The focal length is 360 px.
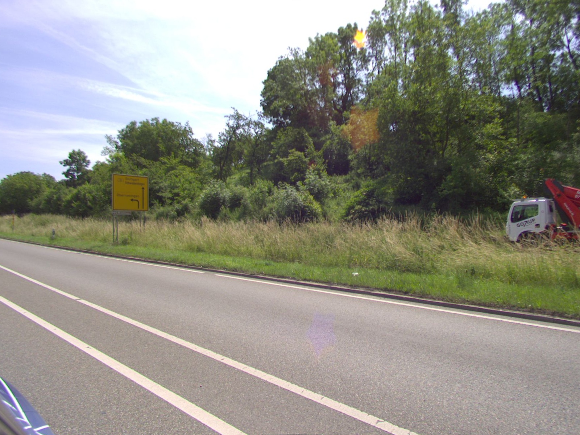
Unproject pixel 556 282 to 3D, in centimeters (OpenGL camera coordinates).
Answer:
(504, -120, -672)

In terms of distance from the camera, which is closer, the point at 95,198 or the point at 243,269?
the point at 243,269

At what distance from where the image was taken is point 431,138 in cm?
2892

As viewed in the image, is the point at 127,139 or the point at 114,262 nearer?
the point at 114,262

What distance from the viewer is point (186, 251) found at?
51.4 ft

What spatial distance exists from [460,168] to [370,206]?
6.11 m

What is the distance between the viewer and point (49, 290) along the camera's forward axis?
8265 mm

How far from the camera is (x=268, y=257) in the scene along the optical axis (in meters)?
12.6

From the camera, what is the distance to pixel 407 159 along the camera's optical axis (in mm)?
24827

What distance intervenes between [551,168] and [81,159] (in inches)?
3295

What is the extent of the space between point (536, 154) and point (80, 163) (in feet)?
269

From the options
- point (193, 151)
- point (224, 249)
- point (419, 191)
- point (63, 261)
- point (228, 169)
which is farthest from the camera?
point (193, 151)

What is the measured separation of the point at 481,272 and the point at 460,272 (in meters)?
1.17

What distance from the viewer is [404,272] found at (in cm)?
888

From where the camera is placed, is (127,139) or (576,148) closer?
(576,148)

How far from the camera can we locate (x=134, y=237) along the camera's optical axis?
65.7 ft

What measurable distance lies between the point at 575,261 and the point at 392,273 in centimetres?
403

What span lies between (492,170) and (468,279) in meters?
23.5

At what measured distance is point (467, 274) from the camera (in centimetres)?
798

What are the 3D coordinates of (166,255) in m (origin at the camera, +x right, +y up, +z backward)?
(-4.96, -1.51, -14.74)

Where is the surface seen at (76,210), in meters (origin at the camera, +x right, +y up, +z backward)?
(-30.64, 0.93, -52.69)

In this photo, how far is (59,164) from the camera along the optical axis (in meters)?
77.4

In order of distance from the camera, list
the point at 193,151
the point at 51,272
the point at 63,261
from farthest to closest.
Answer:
the point at 193,151, the point at 63,261, the point at 51,272
